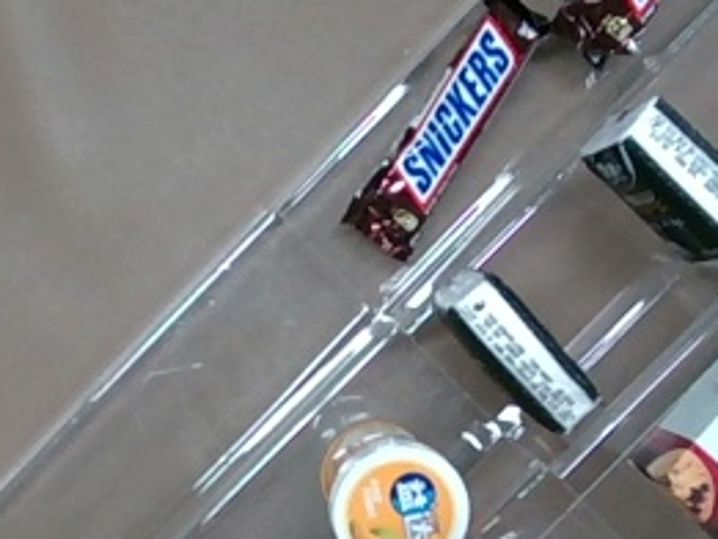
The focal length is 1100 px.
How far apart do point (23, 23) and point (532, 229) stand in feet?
0.934

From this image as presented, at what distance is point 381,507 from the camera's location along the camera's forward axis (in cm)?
38.5

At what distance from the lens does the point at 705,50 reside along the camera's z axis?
23.57 inches

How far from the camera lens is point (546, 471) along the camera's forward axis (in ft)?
1.758

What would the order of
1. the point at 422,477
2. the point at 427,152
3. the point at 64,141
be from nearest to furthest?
the point at 422,477 → the point at 427,152 → the point at 64,141

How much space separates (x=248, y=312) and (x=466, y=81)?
160 mm

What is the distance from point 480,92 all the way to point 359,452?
0.203 metres

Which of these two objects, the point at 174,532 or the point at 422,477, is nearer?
the point at 422,477

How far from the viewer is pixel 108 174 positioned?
573 millimetres

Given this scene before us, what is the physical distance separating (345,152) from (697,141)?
0.191 meters

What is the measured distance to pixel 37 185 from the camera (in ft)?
1.866

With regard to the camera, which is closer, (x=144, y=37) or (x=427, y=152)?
(x=427, y=152)

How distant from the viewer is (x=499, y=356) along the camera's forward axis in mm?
449

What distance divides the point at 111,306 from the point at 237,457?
0.341 feet

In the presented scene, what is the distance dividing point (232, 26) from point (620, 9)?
0.192 m

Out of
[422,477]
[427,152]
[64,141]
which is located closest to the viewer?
[422,477]

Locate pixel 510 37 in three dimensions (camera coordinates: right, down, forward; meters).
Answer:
(0.069, -0.106, 0.527)

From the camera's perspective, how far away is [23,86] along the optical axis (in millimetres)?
570

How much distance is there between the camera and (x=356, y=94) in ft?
1.926

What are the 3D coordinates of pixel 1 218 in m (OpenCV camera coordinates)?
(-0.187, -0.027, 0.567)

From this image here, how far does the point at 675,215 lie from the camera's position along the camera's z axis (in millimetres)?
469

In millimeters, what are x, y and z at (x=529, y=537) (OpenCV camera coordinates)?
(87, 137, 551)

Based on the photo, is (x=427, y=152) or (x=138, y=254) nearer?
(x=427, y=152)
